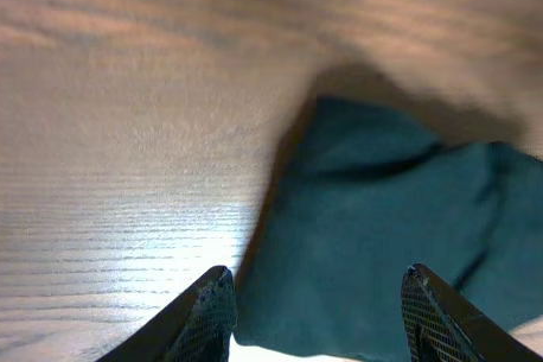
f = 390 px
The axial distance from the jaws to the garment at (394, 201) is 11.8 centimeters.
Relative to the jaws, the side-to-side position of the garment is 4.4 centimeters to the right.
